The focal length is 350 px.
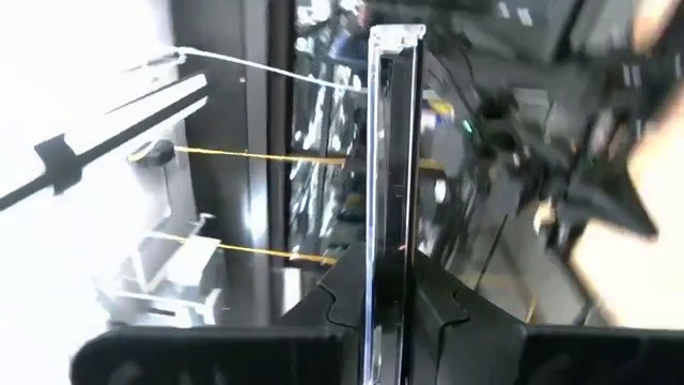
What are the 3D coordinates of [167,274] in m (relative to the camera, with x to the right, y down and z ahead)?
(-1.780, 0.777, 3.446)

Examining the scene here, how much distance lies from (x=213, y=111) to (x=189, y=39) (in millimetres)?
697

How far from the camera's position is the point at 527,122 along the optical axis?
42.1cm

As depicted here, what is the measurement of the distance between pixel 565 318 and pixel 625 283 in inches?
73.04

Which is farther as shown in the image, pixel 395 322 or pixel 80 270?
pixel 80 270

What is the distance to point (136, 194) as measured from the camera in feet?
9.786

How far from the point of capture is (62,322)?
7.497ft

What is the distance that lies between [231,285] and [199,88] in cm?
249.2

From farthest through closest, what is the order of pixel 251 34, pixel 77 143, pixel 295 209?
1. pixel 295 209
2. pixel 251 34
3. pixel 77 143

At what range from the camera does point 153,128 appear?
6.200ft

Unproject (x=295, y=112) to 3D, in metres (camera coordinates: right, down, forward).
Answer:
(-0.494, -0.835, 3.455)

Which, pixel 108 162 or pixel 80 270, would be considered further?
pixel 80 270

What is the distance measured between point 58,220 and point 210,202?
1.598 m

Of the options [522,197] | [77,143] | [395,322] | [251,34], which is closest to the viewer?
[395,322]

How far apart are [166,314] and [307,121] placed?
2323 mm

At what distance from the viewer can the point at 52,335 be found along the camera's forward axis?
2.214 meters

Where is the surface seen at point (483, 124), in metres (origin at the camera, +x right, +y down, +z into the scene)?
(0.171, -0.089, 0.427)

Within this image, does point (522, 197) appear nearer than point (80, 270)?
Yes

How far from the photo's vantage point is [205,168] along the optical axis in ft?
11.993

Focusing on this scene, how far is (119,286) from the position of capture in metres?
2.803

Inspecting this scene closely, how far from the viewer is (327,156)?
3588 mm

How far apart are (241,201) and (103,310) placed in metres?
1.577

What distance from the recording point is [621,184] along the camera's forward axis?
0.334 metres
